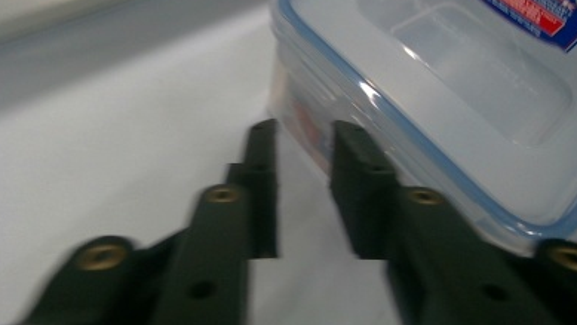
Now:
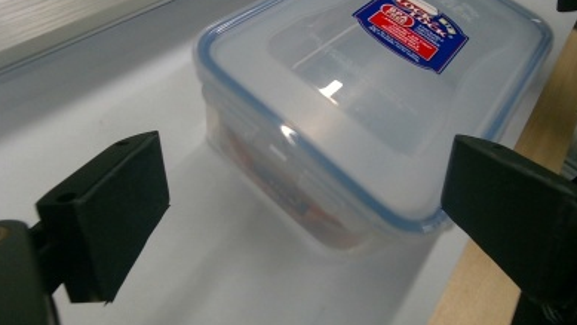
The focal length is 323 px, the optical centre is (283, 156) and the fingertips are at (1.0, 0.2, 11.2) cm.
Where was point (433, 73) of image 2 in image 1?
[559, 51]
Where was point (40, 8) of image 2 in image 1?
out of view
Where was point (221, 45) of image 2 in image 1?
out of view
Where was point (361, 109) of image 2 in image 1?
[467, 83]
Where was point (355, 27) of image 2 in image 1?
out of view
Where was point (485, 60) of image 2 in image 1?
out of view
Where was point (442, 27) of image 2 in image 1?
out of view
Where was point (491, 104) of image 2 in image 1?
out of view
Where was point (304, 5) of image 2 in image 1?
out of view
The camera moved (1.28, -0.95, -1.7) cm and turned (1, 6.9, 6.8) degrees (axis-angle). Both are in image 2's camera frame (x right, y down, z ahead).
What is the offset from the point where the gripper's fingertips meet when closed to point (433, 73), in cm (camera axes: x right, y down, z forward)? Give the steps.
Same point in image 1: (559, 51)
Lens distortion: small
With the camera's turn undone = (559, 51) rotated by (-1, -6.9, -6.8) degrees = (484, 39)
Disparity in x = 484 - 433 = 51 px
Pixels from centre = 484 - 283 = 201 px
Depth = (focal length * move right - pixels from centre * move ahead) / disparity = (323 * 1.28 - 201 * (-1.7)) / 51 = (413.44 - (-341.7)) / 51 = 755.14 / 51 = 14.8 cm
Right of the camera = (x - centre x) * depth / focal length = (433 - 283) * 14.8 / 323 = 6.9 cm
Down from the camera = (y - centre y) * depth / focal length = (73 - 156) * 14.8 / 323 = -3.8 cm
From the fingertips = (right, down, depth) - fingertips = (6.9, -3.8, 14.8) - (1.0, 0.2, 11.2) = (5.9, -4.0, 3.6) cm
Is that point where the fingertips would close? no
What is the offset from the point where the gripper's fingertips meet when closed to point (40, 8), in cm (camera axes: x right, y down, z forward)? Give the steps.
Same point in image 1: out of view, so can't triangulate
Depth ≈ 19.6 cm
Right of the camera ≈ -14.9 cm
Down from the camera ≈ -9.1 cm
From the fingertips = (right, down, depth) - fingertips = (-14.9, -9.1, 19.6) - (1.0, 0.2, 11.2) = (-15.9, -9.3, 8.4) cm
Is that point where the fingertips would close? no
